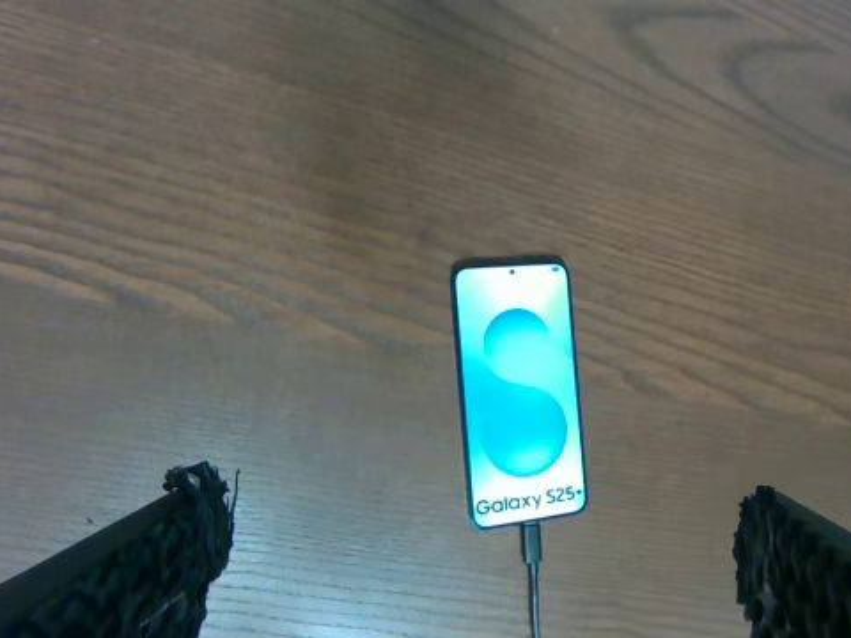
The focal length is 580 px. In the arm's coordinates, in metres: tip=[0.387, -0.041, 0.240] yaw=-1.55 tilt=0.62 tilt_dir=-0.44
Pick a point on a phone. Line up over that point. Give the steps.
Phone: at (511, 291)
Spot straight below the gripper: (351, 413)
Error right in the picture ~ 0.094 m
Error up in the picture ~ 0.074 m
Picture right, in the arm's axes = (cos(yaw), sin(yaw)) = (cos(-1.55), sin(-1.55)) = (0.021, -1.000)
Picture up, in the arm's axes = (-sin(yaw), cos(yaw)) = (1.000, 0.021)
Move = error right * picture right + error up * picture up = 0.094 * (0.021, -1.000) + 0.074 * (1.000, 0.021) = (0.076, -0.092) m
New position = tip + move = (0.387, -0.041) + (0.076, -0.092) = (0.463, -0.133) m
Length of the move = sqrt(0.076**2 + (-0.092)**2) = 0.119 m
Lined up to begin with (within 0.02 m)? 0.119 >= 0.02, so no
